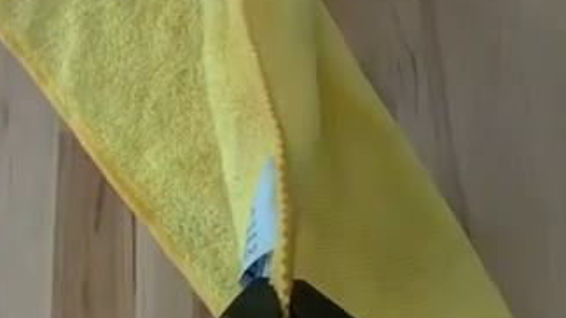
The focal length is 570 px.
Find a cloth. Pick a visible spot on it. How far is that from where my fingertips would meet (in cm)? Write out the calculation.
Where the fingertips would meet: at (289, 309), depth: about 11.0 cm
Cloth: at (159, 20), depth: about 26.1 cm
Forward = object depth - fingertip depth = 26.1 - 11.0 = 15.1 cm
Right of the fingertips: about -4.6 cm
Down from the fingertips: about -10.7 cm
Distance = sqrt(forward^2 + right^2 + down^2) = sqrt(15.1^2 + (-4.6)^2 + (-10.7)^2) = 19.1 cm
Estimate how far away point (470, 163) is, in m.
0.22
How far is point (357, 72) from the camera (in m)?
0.23
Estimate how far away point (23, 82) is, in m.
0.29
